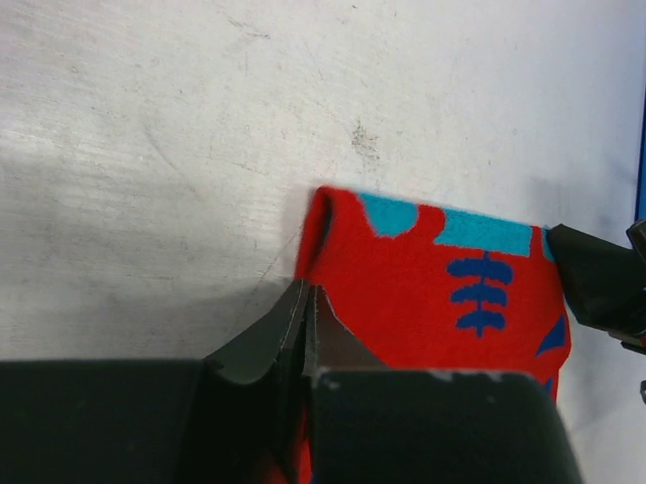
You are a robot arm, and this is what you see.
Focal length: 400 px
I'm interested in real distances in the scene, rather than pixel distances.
### Distance of pixel 432,290 relative to pixel 441,178?
2.4 inches.

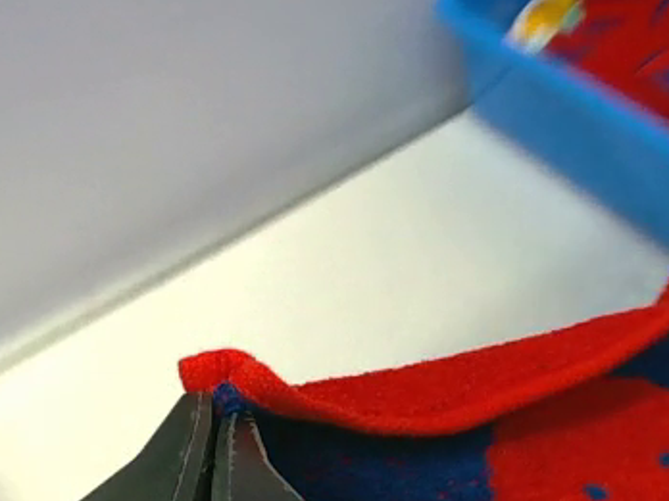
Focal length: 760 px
### Distance of pixel 418,60 relative to pixel 437,81?
1.7 inches.

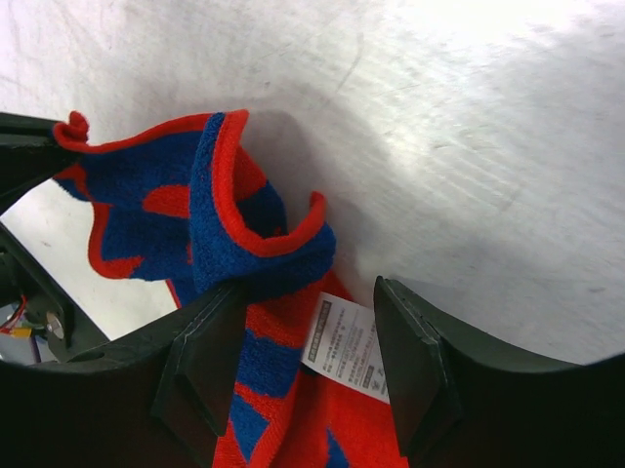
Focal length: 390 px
### Distance of pixel 553,238 relative to pixel 249,374?
5.0 inches.

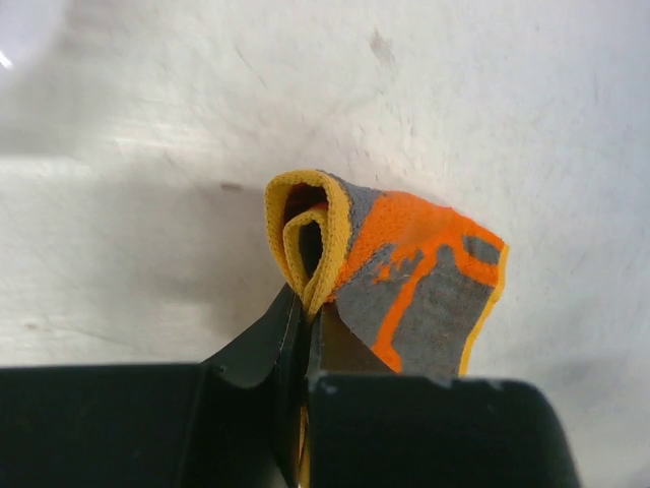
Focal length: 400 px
### Distance of pixel 388,392 relative to pixel 476,303?
11.9 inches.

